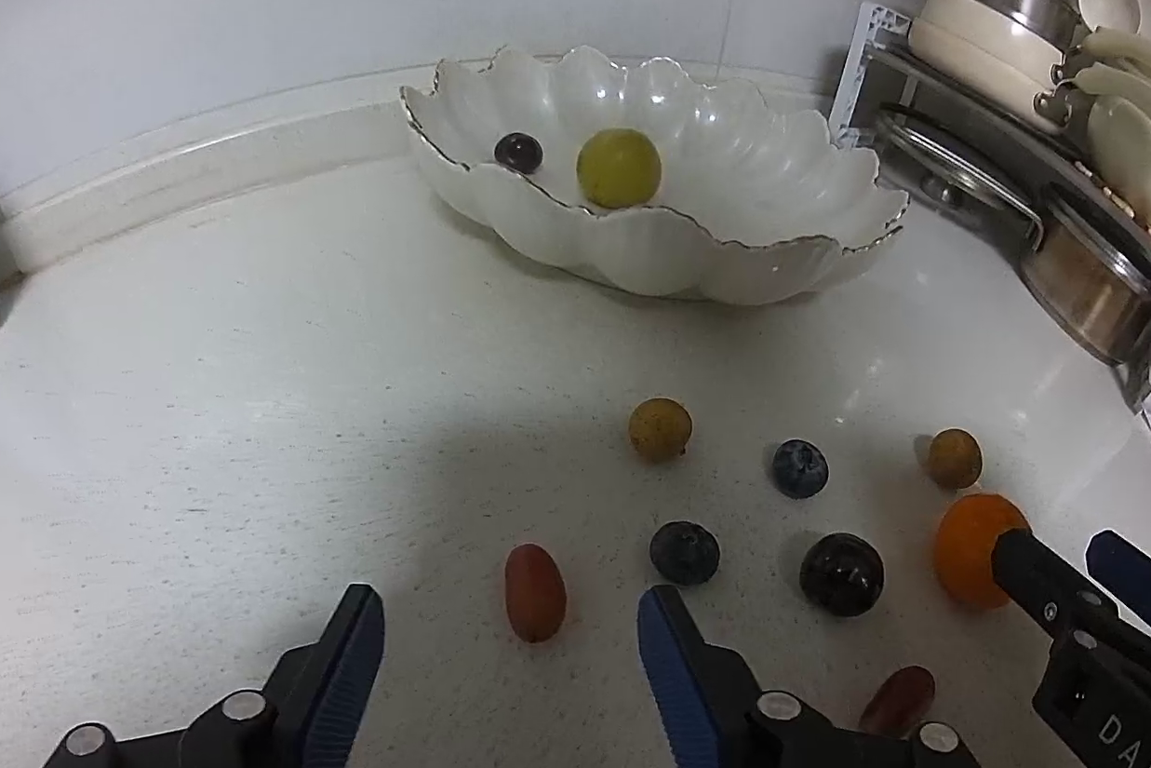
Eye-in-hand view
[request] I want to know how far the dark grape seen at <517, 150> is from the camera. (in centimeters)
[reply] 31.1 centimeters
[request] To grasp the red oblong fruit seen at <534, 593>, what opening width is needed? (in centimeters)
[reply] 1.8 centimeters
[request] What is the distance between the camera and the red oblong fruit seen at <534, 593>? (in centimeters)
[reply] 15.8 centimeters
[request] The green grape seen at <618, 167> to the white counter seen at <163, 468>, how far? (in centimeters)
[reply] 26.4 centimeters
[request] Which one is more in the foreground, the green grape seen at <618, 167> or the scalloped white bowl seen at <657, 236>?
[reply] the scalloped white bowl
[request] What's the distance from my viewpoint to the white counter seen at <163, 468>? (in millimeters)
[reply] 193 millimeters
